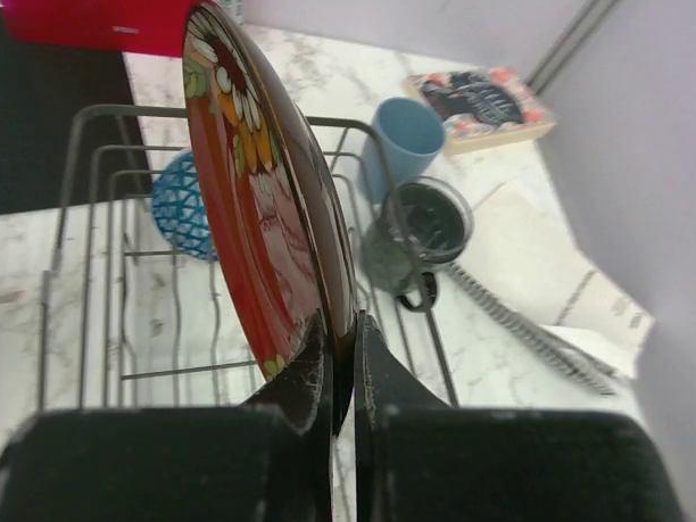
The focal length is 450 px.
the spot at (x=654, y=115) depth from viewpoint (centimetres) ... 55.5
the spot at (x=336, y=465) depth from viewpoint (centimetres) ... 37.7
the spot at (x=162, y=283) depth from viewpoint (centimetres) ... 40.7
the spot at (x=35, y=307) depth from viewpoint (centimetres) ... 36.8
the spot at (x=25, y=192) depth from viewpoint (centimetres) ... 40.9
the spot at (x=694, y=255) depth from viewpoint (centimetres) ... 50.6
